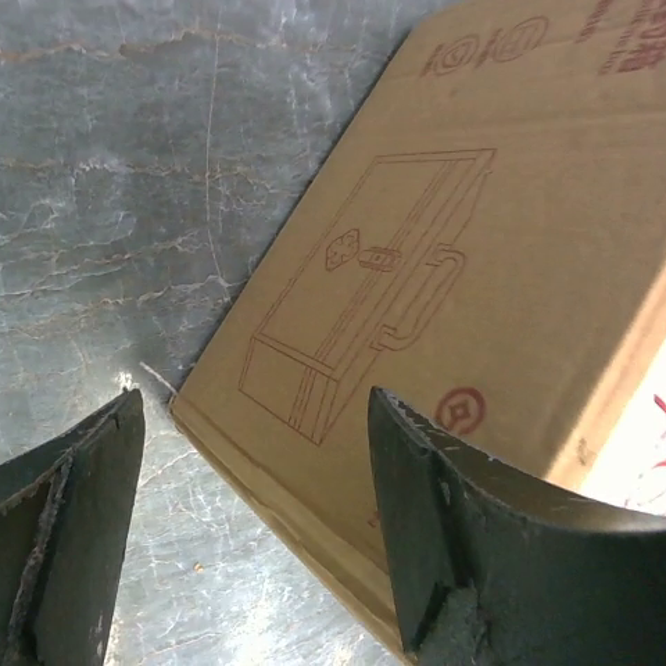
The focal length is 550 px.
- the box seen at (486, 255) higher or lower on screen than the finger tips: higher
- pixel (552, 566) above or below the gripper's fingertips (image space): below
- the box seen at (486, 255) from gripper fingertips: 0.087 m
